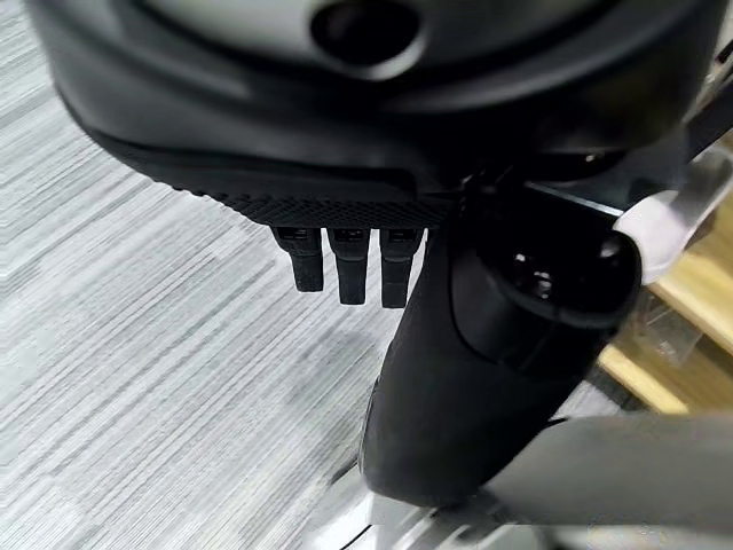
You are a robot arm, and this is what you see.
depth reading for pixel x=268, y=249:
62 centimetres
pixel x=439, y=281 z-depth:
7 centimetres
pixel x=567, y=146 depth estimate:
5 centimetres
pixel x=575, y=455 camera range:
9 centimetres
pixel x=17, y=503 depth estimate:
47 centimetres
